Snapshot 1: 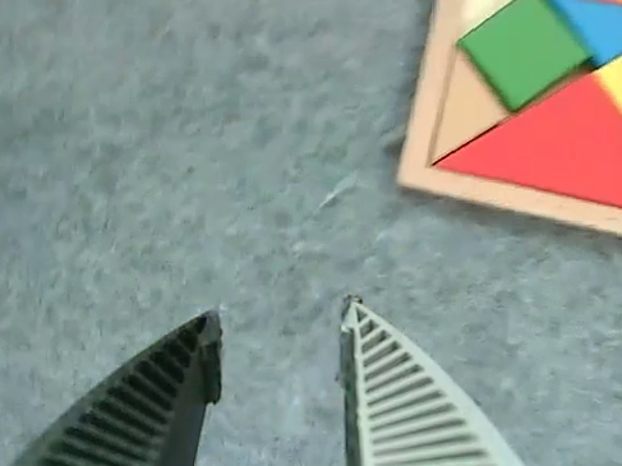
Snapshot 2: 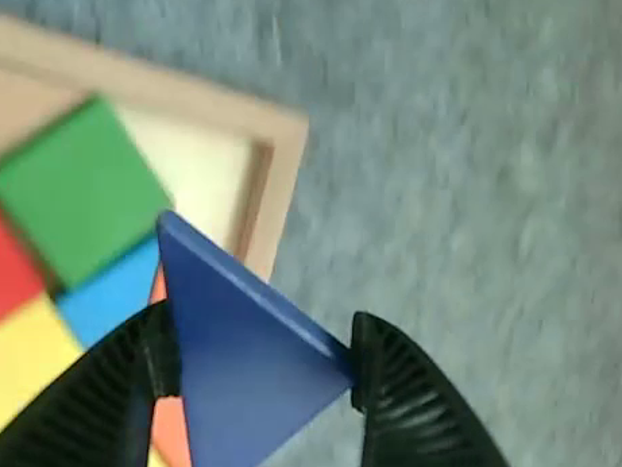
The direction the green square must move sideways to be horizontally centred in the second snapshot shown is right.
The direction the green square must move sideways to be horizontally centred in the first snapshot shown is left.
